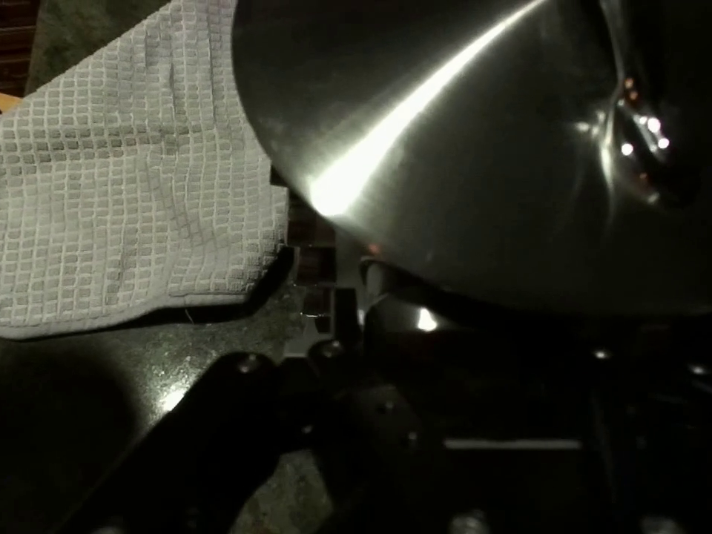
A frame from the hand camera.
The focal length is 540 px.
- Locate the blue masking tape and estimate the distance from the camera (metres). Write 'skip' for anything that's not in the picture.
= skip
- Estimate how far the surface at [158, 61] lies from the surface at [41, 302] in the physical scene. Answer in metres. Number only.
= 0.278
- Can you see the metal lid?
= Yes
